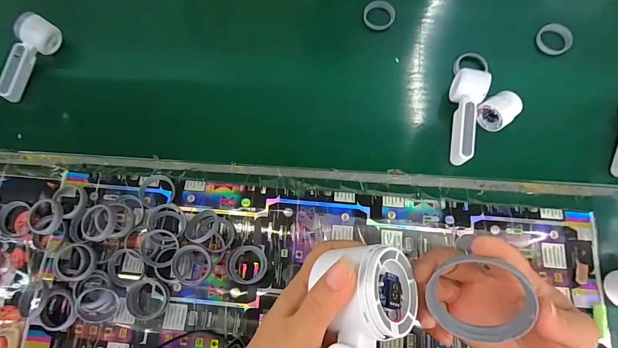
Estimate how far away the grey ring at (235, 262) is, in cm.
53.3
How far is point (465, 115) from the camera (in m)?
0.564
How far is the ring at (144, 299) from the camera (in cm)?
52.6
